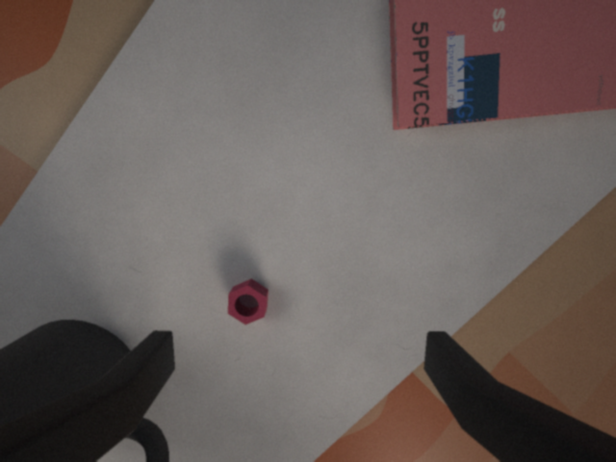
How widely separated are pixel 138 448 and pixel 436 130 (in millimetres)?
252

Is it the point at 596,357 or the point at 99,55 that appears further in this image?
the point at 596,357

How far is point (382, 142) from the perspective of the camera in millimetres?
147

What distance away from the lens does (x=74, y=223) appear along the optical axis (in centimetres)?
15.7

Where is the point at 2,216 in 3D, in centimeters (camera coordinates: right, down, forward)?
(-16.2, -0.8, 15.9)

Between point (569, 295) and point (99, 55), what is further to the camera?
point (569, 295)

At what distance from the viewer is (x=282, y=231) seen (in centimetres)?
15.6

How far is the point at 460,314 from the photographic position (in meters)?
0.17

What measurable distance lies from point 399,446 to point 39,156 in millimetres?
261

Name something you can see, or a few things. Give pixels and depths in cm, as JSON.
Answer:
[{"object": "nut", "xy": [242, 309], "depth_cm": 16.1}, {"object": "mug", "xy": [64, 372], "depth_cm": 13.7}]

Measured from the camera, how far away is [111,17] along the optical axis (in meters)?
0.14

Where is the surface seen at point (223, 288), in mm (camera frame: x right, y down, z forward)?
(-46, 31, 163)

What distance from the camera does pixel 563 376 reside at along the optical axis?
0.17m

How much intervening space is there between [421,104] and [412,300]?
0.10 m

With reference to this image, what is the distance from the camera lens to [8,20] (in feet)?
0.46

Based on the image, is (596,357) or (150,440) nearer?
(150,440)

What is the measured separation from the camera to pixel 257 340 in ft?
0.56

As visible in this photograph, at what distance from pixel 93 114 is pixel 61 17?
0.04 meters
